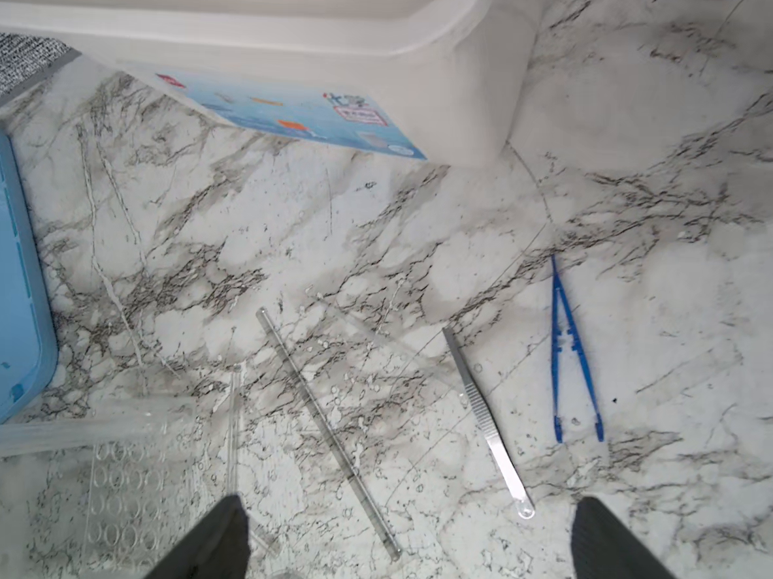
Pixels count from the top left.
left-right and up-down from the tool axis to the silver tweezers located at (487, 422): right by 0.051 m, down by 0.115 m
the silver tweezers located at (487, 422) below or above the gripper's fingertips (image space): above
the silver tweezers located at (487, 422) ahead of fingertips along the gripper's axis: 0.144 m
